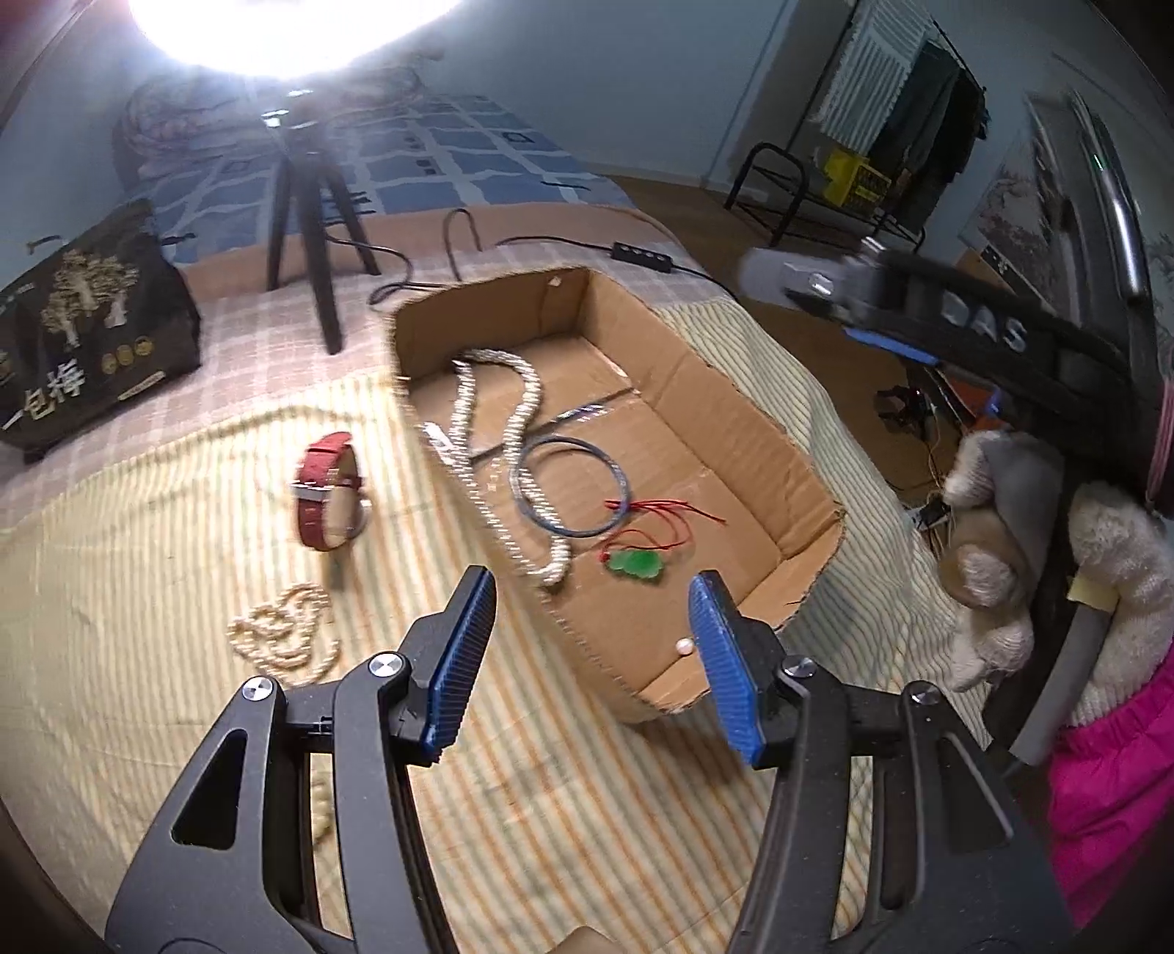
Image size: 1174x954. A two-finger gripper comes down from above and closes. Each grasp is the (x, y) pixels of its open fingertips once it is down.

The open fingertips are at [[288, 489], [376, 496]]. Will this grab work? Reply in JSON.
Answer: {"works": true}

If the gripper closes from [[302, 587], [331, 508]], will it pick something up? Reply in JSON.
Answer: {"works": false, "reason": "finger_hits_object"}

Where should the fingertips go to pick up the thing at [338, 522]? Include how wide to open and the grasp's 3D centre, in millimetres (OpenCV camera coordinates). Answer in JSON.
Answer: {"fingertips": [[273, 494], [393, 492]], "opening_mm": 70, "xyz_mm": [-135, 16, 210]}

